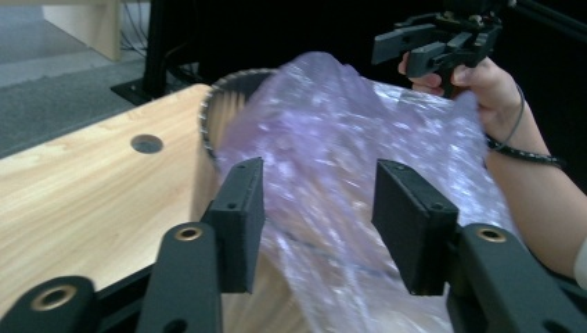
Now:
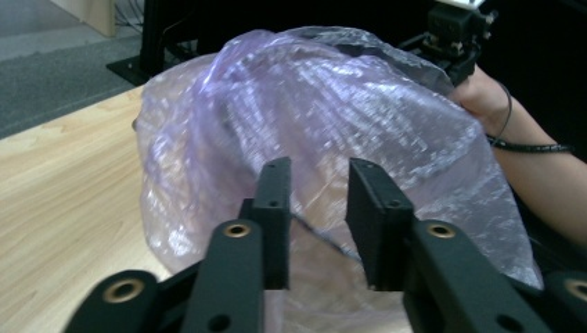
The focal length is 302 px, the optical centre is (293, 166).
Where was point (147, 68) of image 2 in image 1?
[150, 90]
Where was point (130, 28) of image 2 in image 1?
[135, 52]
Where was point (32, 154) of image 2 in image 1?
[35, 170]
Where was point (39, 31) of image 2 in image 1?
[48, 56]
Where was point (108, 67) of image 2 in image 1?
[112, 89]
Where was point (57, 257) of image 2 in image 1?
[54, 267]
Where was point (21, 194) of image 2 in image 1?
[23, 208]
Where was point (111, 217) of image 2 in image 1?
[108, 229]
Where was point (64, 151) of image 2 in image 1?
[65, 168]
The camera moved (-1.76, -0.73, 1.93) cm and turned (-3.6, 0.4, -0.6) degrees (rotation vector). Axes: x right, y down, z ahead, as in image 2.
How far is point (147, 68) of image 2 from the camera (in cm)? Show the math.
In image 1: (150, 90)
Lens distortion: small
Without the rotation = (150, 90) rotated by (3.6, -0.4, 0.6) degrees = (146, 68)
Shift in x = 146 - 147 = -1 px, too small to triangulate
Depth by eye ≈ 157.7 cm
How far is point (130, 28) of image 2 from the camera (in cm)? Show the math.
In image 1: (135, 52)
Lens distortion: small
Without the rotation = (135, 52) rotated by (3.6, -0.4, 0.6) degrees = (129, 28)
Shift in x = 129 - 130 = -1 px, too small to triangulate
Depth by eye ≈ 185.8 cm
